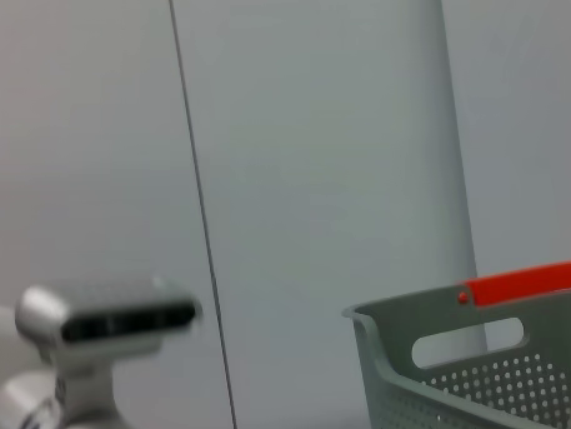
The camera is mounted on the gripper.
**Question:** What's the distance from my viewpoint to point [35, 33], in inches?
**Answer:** 32.0

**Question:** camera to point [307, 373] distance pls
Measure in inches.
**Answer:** 36.0

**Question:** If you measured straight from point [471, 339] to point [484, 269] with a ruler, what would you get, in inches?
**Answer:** 3.9

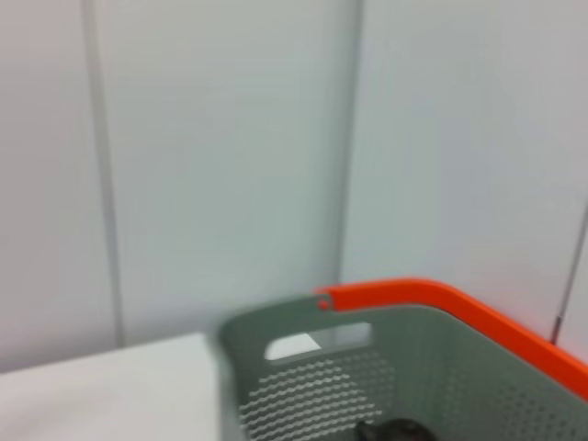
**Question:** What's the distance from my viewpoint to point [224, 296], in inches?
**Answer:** 32.8

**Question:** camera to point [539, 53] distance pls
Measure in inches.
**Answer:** 19.5

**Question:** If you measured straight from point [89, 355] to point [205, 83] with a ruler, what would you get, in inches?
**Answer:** 15.6

